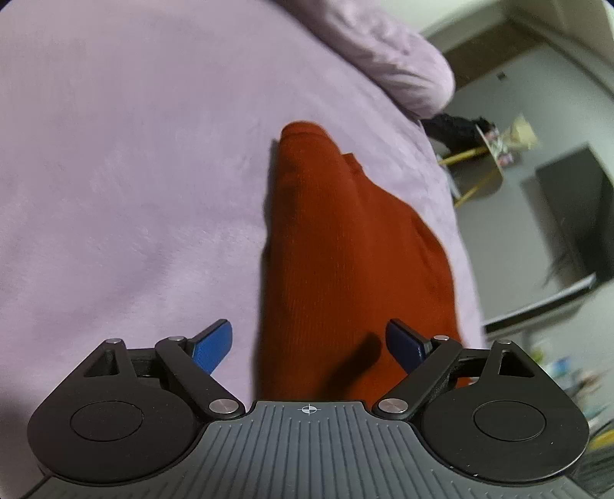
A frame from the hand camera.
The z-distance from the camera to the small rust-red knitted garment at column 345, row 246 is 16.4 cm.
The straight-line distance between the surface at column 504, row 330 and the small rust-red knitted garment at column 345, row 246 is 158.3 cm.
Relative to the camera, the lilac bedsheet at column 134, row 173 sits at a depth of 14.5 cm.
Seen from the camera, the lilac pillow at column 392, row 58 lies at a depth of 58.0 cm.
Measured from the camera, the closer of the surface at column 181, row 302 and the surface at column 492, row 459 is the surface at column 492, row 459.
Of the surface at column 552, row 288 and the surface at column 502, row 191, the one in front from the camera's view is the surface at column 552, row 288.
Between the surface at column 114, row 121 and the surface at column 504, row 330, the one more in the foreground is the surface at column 114, row 121.
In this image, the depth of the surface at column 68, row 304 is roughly 9.7 cm.
